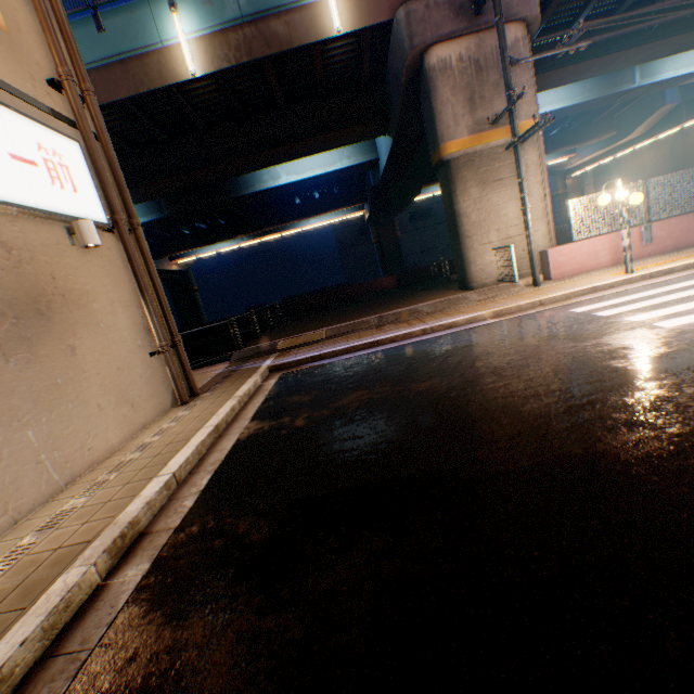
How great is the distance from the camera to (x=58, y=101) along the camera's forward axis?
6266mm

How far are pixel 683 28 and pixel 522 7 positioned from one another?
978 centimetres

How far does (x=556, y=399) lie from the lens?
4.07m

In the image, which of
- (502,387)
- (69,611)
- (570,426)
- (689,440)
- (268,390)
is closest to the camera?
(69,611)

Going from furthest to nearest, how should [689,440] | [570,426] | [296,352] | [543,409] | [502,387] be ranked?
[296,352] > [502,387] > [543,409] > [570,426] > [689,440]

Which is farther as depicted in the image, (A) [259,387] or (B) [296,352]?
(B) [296,352]

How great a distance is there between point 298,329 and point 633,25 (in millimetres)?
18616

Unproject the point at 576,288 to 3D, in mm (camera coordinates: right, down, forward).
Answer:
(5907, -1494, 8938)

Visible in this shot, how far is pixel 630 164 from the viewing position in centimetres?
3691

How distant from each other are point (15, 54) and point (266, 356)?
778 cm

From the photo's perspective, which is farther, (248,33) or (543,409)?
(248,33)

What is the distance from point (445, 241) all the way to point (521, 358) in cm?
5067

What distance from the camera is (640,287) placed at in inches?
325

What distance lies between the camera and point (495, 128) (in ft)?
37.0

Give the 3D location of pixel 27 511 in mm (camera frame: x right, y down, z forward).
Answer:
(-3760, 1934, 4086)

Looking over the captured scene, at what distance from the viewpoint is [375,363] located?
7.59m

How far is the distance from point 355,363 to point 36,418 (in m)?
5.52

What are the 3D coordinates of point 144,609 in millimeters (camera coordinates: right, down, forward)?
(-1496, 1945, 2566)

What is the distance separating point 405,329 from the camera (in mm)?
9477

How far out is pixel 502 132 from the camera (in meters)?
11.3

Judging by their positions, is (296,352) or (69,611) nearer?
(69,611)

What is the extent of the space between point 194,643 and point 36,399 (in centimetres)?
404

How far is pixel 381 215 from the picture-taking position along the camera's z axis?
36125mm
